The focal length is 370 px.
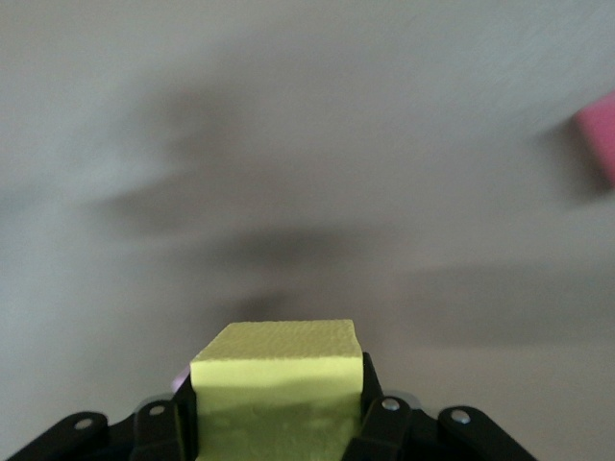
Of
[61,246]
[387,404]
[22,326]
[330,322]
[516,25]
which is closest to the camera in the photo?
[387,404]

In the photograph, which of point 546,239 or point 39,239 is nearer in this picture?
point 546,239

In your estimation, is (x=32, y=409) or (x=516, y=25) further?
(x=32, y=409)

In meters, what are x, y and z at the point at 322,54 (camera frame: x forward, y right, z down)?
(0.286, 0.010, -0.137)

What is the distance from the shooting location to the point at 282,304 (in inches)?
13.41

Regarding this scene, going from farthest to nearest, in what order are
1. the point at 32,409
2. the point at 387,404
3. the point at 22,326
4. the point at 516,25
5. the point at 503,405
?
1. the point at 32,409
2. the point at 22,326
3. the point at 503,405
4. the point at 516,25
5. the point at 387,404

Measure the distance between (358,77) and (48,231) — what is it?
14.04 inches

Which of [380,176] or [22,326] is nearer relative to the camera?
[380,176]

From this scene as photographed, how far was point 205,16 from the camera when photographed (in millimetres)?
302

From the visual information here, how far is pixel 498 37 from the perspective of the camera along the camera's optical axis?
0.25 metres

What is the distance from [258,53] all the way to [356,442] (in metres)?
0.29

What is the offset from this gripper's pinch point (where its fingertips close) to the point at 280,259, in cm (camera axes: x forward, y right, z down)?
(16.8, -1.6, -3.5)

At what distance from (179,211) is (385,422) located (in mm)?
292

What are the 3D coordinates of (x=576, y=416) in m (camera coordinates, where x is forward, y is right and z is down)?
(0.295, 0.213, 0.148)

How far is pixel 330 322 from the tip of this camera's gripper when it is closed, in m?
0.03

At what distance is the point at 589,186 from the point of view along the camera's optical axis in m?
0.26

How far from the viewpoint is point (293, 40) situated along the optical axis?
11.38 inches

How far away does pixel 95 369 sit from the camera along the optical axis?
0.42m

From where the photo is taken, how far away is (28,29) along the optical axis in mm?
347

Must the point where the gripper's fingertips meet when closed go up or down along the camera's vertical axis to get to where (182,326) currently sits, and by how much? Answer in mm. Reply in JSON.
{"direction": "down", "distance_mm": 36}

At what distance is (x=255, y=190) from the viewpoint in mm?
324

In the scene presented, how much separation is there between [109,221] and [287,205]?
0.625ft

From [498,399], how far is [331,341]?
24.6 centimetres

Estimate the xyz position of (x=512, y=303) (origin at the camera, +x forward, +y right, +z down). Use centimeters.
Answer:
(28.8, 15.8, 5.6)

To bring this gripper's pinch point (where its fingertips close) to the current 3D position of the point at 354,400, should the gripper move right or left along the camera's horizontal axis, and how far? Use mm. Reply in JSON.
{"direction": "right", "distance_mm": 25}

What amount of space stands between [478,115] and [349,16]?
120 mm

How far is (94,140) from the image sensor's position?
35.5 cm
